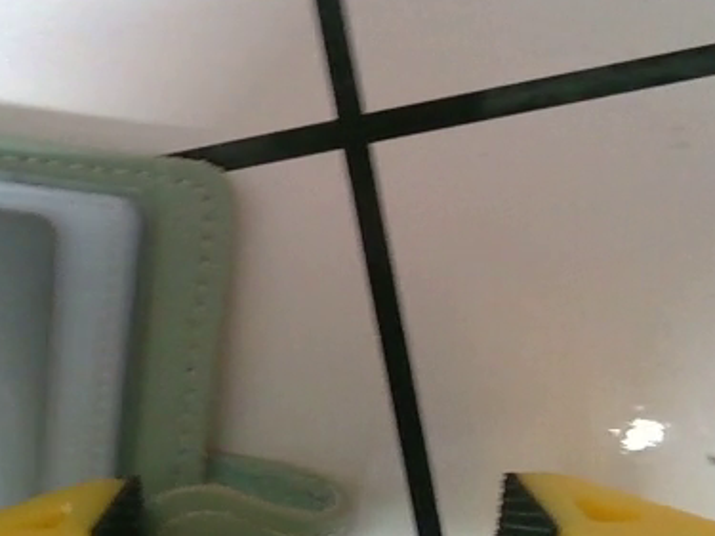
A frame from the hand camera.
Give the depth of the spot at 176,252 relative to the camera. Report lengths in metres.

0.100 metres.

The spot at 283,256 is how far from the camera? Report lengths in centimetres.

10.5 centimetres.

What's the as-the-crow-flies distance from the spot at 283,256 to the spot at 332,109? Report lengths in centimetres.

2.1 centimetres.

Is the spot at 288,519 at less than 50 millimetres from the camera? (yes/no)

No.

